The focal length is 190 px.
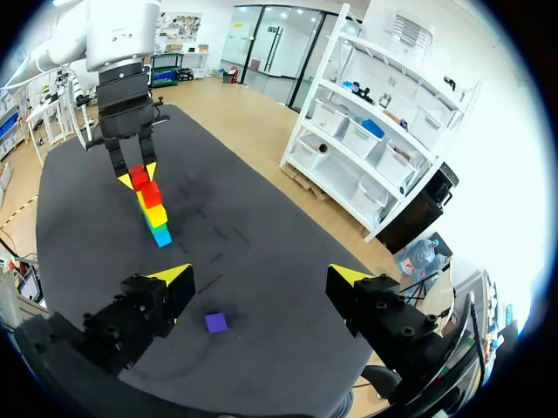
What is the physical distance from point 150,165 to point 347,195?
1628 millimetres

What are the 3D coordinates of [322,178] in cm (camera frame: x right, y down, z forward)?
(50.4, -23.0, 164.0)

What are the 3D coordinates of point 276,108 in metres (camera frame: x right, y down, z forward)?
(0.167, -1.688, 2.980)

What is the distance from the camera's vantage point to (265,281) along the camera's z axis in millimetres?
333

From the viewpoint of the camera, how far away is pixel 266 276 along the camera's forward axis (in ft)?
1.12

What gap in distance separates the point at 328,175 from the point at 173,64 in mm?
3216

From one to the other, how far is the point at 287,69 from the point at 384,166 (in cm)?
288.0

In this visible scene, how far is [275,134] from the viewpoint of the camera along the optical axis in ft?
7.49

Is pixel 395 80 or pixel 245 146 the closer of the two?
pixel 395 80

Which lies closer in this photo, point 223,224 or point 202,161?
point 223,224

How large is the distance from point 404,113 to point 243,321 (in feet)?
6.05

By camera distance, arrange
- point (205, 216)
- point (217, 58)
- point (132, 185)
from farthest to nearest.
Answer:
point (217, 58) → point (205, 216) → point (132, 185)

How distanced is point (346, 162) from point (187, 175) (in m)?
1.78

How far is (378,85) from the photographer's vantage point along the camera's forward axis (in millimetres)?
1195

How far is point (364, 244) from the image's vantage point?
148.2 centimetres

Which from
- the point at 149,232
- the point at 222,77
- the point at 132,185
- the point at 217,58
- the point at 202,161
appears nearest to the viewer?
the point at 132,185

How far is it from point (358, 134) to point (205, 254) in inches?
51.86

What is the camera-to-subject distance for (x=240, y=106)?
2.61m

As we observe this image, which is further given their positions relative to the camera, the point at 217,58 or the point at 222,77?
the point at 222,77

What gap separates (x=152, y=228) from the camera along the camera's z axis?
0.28m

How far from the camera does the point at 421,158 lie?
3.960 feet

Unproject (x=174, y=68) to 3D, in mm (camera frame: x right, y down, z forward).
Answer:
(-1613, -2353, 2266)

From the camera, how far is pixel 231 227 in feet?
1.29
